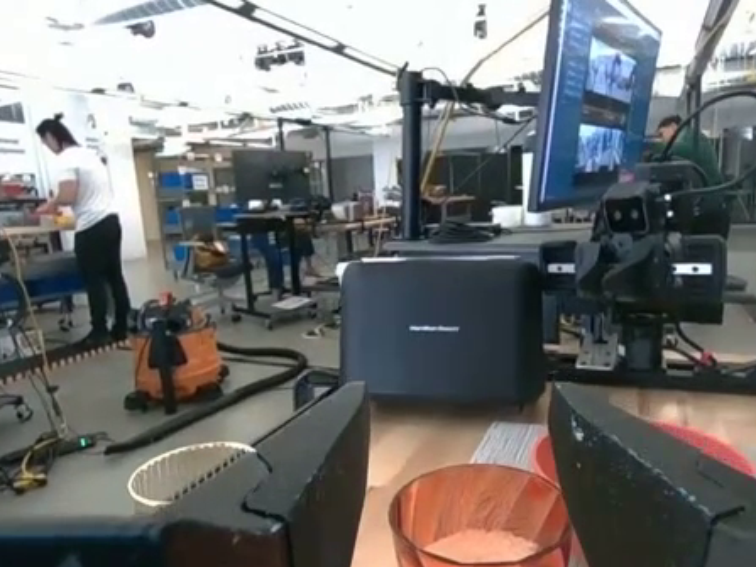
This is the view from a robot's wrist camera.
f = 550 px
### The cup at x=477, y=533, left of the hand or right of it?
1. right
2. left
1.

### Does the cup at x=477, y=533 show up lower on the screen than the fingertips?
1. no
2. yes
2.

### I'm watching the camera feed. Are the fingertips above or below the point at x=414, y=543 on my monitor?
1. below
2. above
2.

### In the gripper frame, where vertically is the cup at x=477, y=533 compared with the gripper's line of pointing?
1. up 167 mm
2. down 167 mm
2.

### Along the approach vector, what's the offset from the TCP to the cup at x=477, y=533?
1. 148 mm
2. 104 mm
1.

